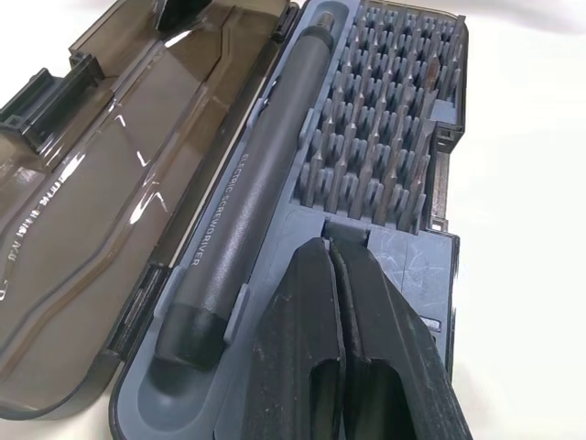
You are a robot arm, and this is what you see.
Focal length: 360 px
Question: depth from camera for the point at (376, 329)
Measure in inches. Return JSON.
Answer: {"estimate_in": 2.4}

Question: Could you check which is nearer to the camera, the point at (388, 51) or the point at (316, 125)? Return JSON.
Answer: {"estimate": "point at (316, 125)"}

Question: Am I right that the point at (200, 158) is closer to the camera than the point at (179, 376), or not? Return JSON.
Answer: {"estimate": false}

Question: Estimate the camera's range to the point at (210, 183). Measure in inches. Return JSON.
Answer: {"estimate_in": 5.1}

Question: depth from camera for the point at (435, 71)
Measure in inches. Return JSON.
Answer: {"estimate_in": 5.8}

